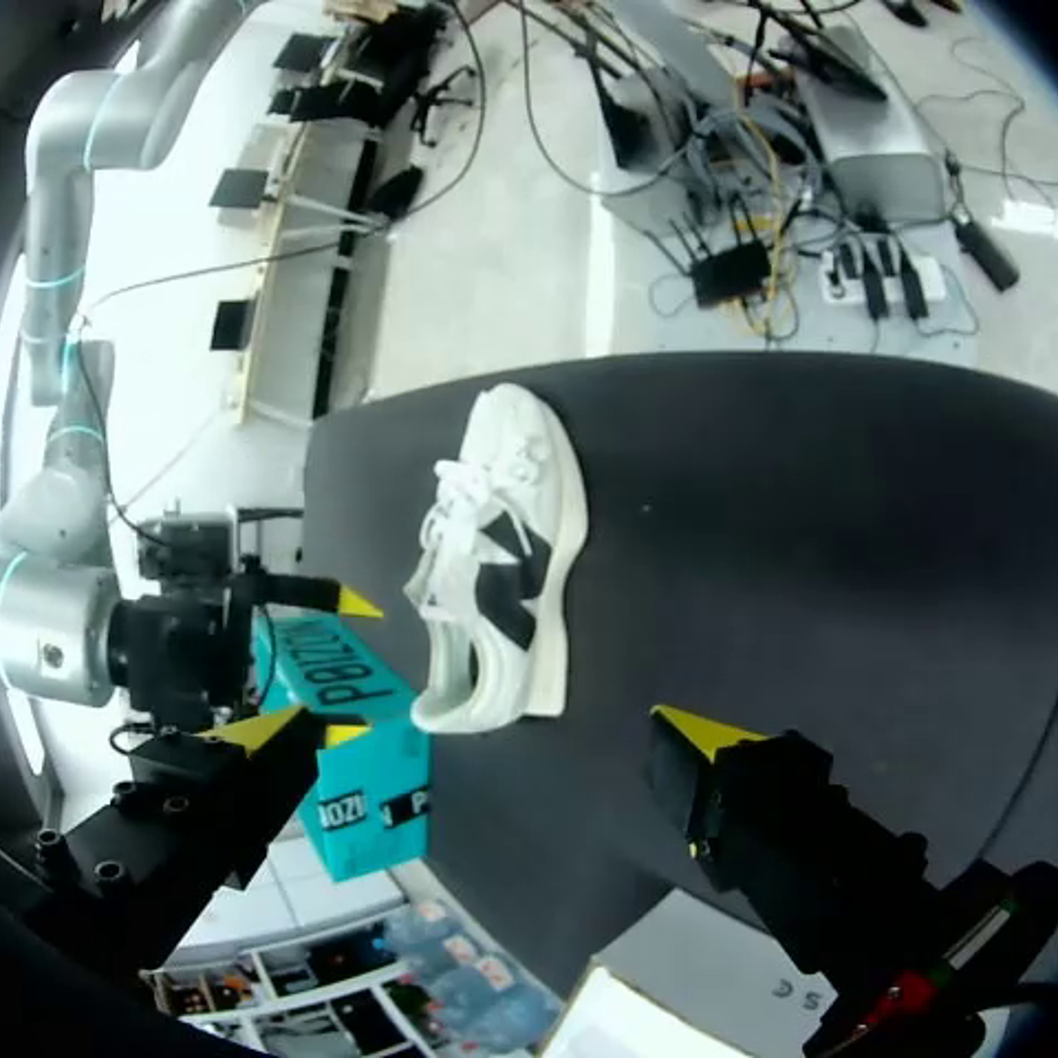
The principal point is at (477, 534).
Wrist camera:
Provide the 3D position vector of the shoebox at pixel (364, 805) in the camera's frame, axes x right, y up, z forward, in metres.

[-0.151, -0.343, 0.521]

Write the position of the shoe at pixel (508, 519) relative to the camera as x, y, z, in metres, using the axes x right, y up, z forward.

[0.020, 0.016, 0.348]

